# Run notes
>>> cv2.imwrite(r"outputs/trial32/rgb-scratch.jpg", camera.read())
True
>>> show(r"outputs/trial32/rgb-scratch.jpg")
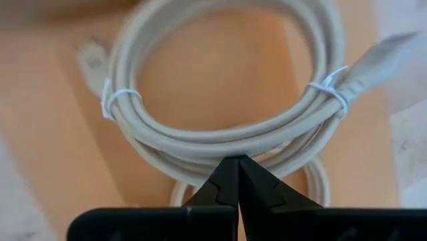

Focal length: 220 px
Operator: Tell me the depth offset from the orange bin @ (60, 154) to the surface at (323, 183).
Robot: by 45 millimetres
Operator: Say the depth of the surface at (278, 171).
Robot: That's 109 millimetres.
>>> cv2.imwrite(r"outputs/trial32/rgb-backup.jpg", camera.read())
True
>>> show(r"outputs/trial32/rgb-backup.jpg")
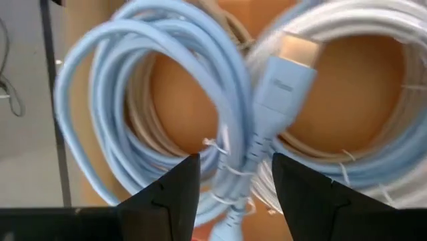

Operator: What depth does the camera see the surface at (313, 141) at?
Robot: I'd say 181 millimetres.
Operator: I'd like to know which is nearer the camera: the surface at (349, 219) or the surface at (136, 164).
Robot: Pretty sure it's the surface at (349, 219).
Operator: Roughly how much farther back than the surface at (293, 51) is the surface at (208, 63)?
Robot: 24 millimetres.
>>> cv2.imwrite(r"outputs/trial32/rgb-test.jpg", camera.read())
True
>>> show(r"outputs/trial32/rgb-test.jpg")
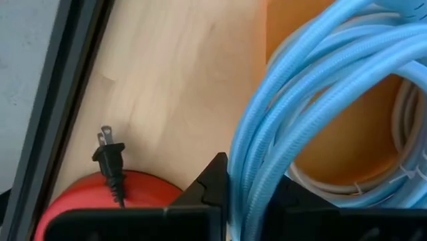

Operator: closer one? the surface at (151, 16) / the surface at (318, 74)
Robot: Should be the surface at (318, 74).
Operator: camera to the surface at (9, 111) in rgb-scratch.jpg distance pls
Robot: Approximately 130 millimetres.
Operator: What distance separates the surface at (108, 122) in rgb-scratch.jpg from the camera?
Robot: It's roughly 146 millimetres from the lens.
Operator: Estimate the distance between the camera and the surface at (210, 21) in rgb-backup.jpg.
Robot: Estimated at 105 millimetres.
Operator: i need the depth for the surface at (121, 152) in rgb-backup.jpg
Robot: 173 millimetres from the camera.
